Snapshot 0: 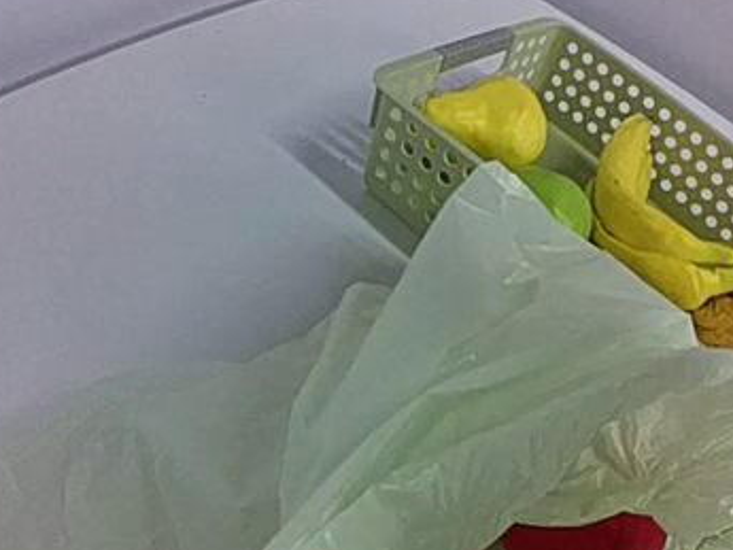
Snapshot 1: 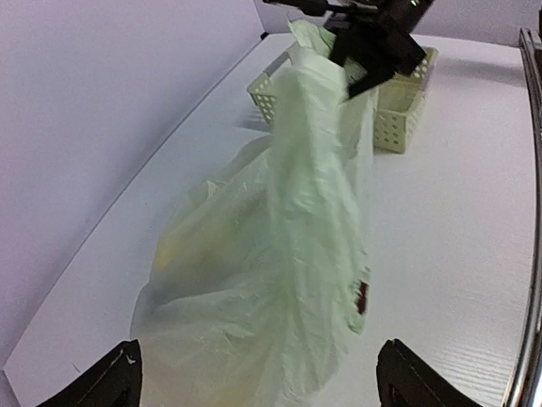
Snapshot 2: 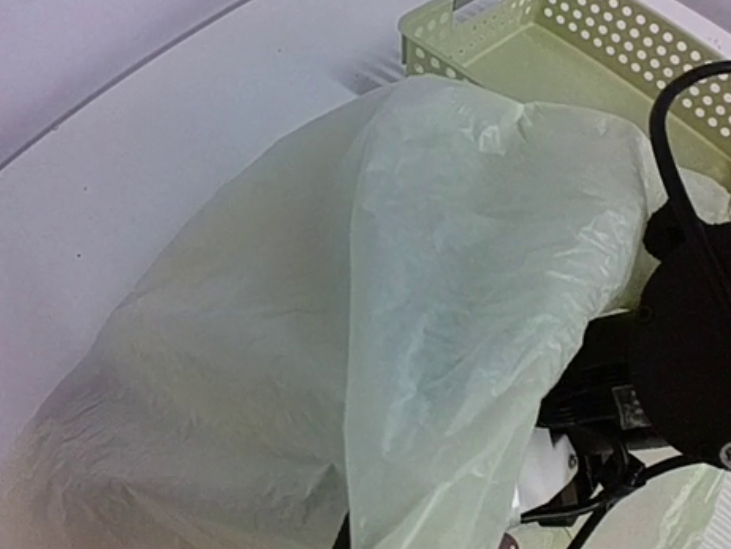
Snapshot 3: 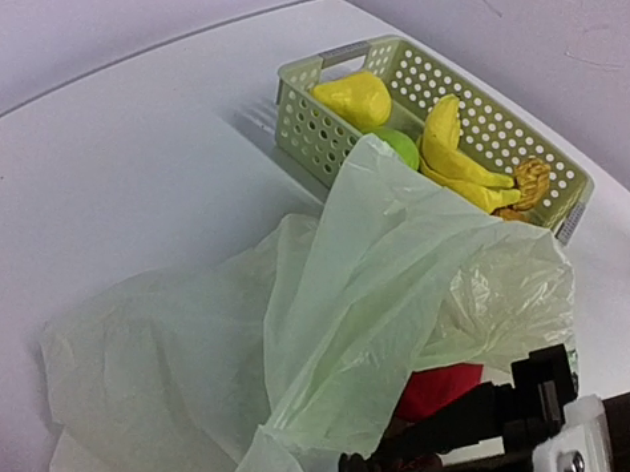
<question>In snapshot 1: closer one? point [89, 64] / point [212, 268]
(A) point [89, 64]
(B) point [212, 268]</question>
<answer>B</answer>
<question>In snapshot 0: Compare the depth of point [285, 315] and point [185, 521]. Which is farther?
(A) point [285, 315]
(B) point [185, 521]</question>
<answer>A</answer>
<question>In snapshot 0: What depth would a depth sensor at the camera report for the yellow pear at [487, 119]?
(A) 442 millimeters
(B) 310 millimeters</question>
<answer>A</answer>
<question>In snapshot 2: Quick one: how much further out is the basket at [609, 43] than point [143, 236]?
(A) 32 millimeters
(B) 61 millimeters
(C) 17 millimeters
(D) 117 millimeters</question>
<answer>B</answer>
